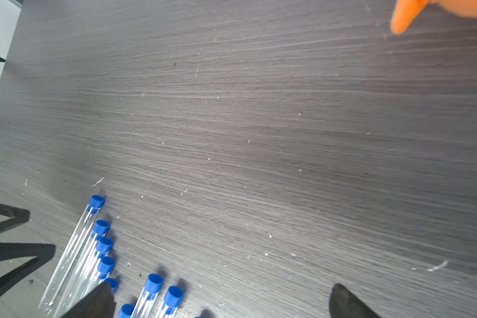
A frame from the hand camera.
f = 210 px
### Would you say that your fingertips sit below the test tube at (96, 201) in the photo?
Yes

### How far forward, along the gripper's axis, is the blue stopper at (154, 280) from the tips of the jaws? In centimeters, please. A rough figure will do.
Roughly 9 cm

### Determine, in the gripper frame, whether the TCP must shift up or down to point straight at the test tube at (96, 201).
Down

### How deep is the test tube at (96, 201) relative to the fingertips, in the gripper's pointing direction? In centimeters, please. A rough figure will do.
Roughly 17 cm

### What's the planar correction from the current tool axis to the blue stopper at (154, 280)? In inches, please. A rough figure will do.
Left: 3 in / down: 4 in

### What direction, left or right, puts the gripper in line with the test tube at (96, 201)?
Left

